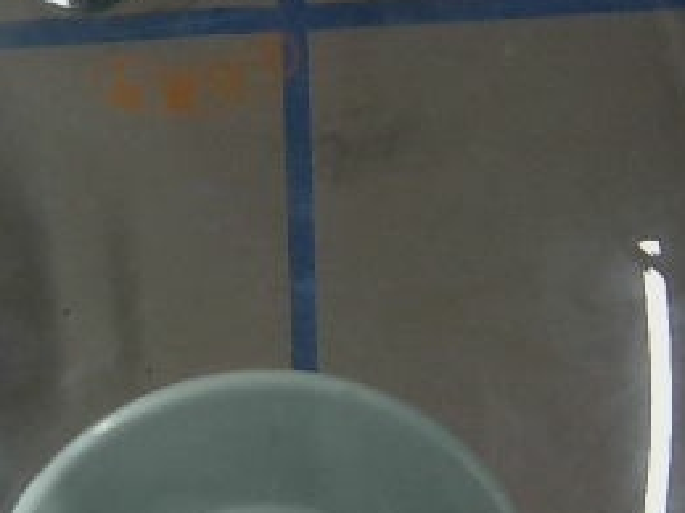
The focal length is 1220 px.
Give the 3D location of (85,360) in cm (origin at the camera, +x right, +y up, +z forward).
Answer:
(-8.7, -3.6, 41.0)

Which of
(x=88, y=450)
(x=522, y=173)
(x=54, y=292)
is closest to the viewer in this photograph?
(x=88, y=450)

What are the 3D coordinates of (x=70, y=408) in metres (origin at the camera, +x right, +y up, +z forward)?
(-0.092, -0.052, 0.407)

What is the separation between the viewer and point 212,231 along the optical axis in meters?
0.443

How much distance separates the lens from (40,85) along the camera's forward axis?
0.399 metres

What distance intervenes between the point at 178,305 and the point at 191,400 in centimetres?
28.4

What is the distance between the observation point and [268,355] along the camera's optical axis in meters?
0.456

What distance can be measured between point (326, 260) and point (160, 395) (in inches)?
11.97

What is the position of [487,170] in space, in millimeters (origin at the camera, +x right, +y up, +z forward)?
(52, 31, 451)

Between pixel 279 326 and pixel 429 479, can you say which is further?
pixel 279 326

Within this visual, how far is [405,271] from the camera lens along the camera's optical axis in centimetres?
46.0

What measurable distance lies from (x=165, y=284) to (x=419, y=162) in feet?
0.336

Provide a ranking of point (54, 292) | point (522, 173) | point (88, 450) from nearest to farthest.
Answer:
point (88, 450) → point (54, 292) → point (522, 173)

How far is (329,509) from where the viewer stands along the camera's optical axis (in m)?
0.156

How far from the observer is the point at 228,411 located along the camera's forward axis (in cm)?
15.5

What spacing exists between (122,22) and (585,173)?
17.2cm

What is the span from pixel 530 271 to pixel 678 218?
0.176 ft

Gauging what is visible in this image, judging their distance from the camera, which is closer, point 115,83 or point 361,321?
point 115,83

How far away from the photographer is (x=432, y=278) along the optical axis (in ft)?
1.510

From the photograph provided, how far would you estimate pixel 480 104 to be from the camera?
0.445m

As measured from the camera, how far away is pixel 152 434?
0.502 feet

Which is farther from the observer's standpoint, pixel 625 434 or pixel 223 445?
pixel 625 434

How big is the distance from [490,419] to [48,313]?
0.560ft
